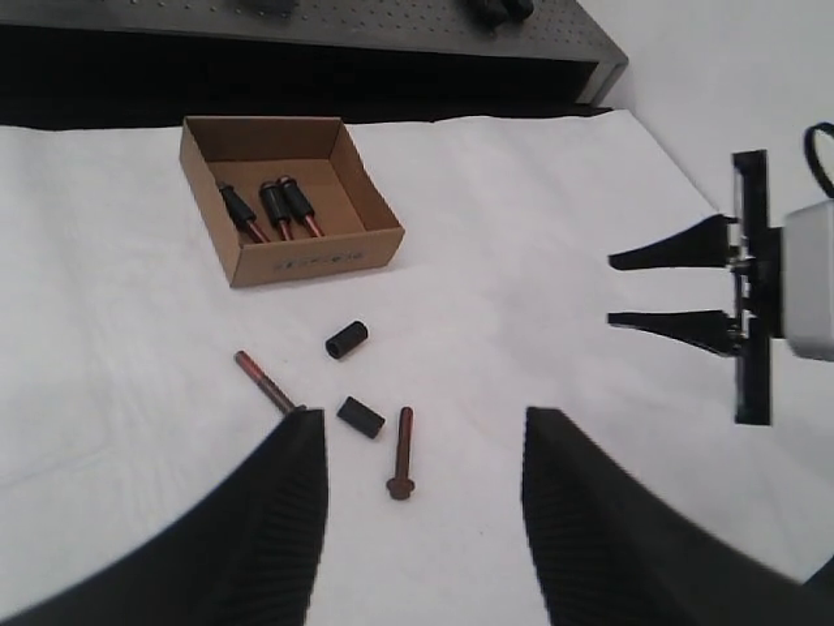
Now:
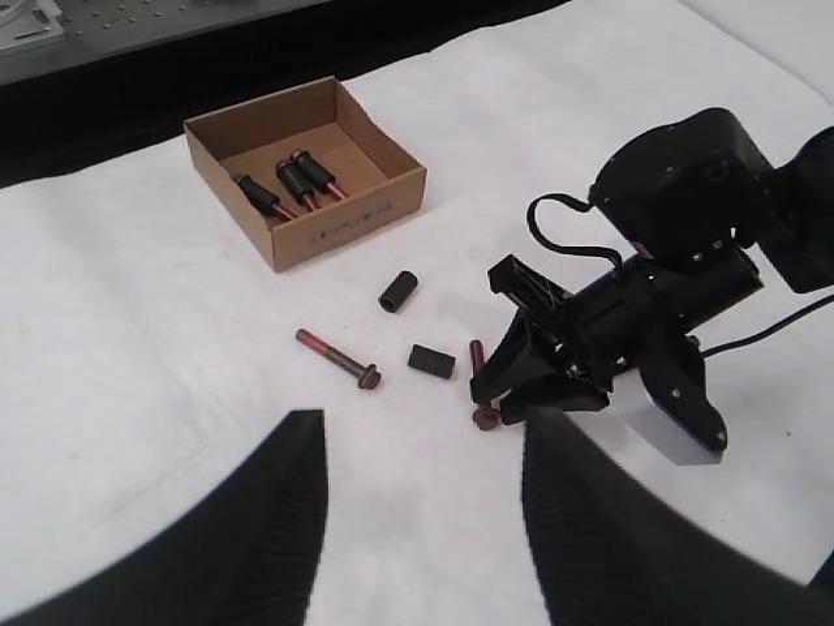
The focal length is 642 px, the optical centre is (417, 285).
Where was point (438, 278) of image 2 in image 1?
[388, 337]
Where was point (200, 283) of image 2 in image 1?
[152, 277]
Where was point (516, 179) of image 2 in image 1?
[483, 263]
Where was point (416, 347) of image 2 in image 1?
[350, 399]
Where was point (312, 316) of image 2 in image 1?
[256, 341]
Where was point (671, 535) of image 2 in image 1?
on the gripper
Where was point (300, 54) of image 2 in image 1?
[312, 86]
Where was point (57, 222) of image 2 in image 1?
[25, 175]
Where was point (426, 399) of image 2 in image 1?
[346, 453]
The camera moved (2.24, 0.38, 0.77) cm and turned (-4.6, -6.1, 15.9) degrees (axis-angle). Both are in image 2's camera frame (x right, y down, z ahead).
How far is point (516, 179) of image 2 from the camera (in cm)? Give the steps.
Match in image 1: (483, 263)
Lens distortion: small
Without the rotation = (483, 263) rotated by (4.6, 6.1, -15.9) degrees = (537, 184)
Parallax in x = 537 − 516 = 21 px
Pixels from centre = 537 − 417 = 120 px
Depth = (focal length × move right − pixels from centre × move ahead) ÷ parallax = (642 × 2.24 − 120 × 0.77) ÷ 21 = (1438.08 − 92.4) ÷ 21 = 1345.68 ÷ 21 = 64.1 cm
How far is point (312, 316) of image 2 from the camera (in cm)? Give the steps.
Match in image 1: (256, 341)
Lens distortion: small
Without the rotation = (256, 341) rotated by (4.6, 6.1, -15.9) degrees = (341, 321)
Parallax in x = 341 − 312 = 29 px
Pixels from centre = 341 − 417 = -76 px
Depth = (focal length × move right − pixels from centre × move ahead) ÷ parallax = (642 × 2.24 − (-76) × 0.77) ÷ 29 = (1438.08 − (-58.52)) ÷ 29 = 1496.6 ÷ 29 = 51.6 cm
